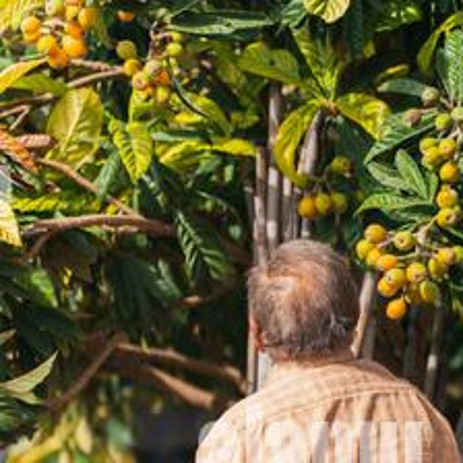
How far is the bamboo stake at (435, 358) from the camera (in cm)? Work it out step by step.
Endpoints: (440, 306), (428, 397)
Actual span ≈ 19.8 cm
Apparent span = √((440 − 428)² + (397 − 306)²) = 92 px
Focal length ≈ 4000 px
Distance from the camera = focal length × actual span / apparent span = 4000 × 19.8 / 92 = 860.9 cm
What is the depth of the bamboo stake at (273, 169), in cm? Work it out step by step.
Endpoints: (275, 85), (272, 251)
Actual span ≈ 33.4 cm
Apparent span = √((275 − 272)² + (251 − 85)²) = 166 px
Distance from the camera = focal length × actual span / apparent span = 4000 × 33.4 / 166 = 804.8 cm
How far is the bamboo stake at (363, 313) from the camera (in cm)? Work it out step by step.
Endpoints: (371, 272), (359, 355)
Actual span ≈ 17.3 cm
Apparent span = √((371 − 359)² + (355 − 272)²) = 84 px
Distance from the camera = focal length × actual span / apparent span = 4000 × 17.3 / 84 = 823.8 cm
